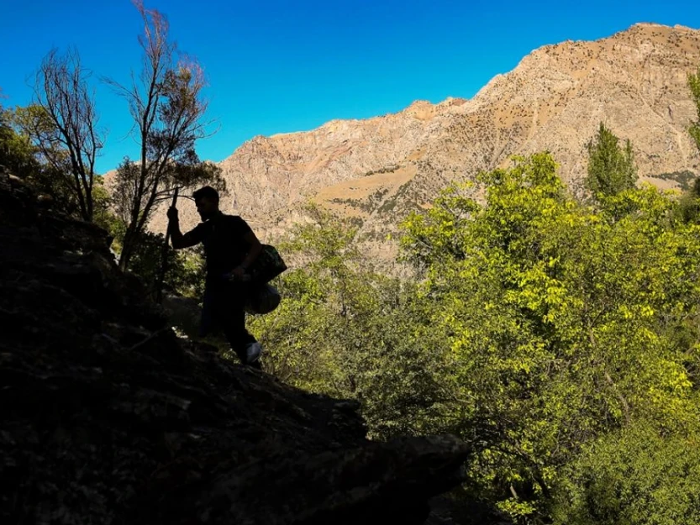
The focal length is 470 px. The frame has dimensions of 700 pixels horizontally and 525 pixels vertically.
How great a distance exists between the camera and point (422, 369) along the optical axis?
49.8 feet

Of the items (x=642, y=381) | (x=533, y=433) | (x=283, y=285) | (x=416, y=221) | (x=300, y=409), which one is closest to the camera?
(x=300, y=409)

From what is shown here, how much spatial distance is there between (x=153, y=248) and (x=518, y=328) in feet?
73.6

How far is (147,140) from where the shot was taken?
1941 cm

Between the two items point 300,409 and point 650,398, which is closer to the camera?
point 300,409

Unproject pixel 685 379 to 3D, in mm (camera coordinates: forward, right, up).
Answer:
(17624, 12553, -4377)

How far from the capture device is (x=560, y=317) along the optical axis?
17946 mm

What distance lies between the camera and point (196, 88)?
746 inches

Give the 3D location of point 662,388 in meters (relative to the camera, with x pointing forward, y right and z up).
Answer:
(17.48, 11.61, -4.68)

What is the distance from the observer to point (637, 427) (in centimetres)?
1362

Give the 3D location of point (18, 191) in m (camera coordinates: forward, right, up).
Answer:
(7.98, -5.67, 1.22)

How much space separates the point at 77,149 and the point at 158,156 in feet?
10.2

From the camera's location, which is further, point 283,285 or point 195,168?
point 283,285

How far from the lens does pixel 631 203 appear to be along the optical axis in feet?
86.8

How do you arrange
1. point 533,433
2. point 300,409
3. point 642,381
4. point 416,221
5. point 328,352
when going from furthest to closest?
point 416,221 > point 328,352 > point 642,381 > point 533,433 > point 300,409

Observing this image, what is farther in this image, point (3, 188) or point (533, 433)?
point (533, 433)

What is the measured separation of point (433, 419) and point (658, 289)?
1220cm

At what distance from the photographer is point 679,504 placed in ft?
36.4

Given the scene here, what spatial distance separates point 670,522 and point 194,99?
20413 mm

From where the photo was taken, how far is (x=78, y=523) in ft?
9.11

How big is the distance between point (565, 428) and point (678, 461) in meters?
3.21

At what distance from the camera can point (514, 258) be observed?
67.1 feet

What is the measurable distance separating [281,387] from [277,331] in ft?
52.5
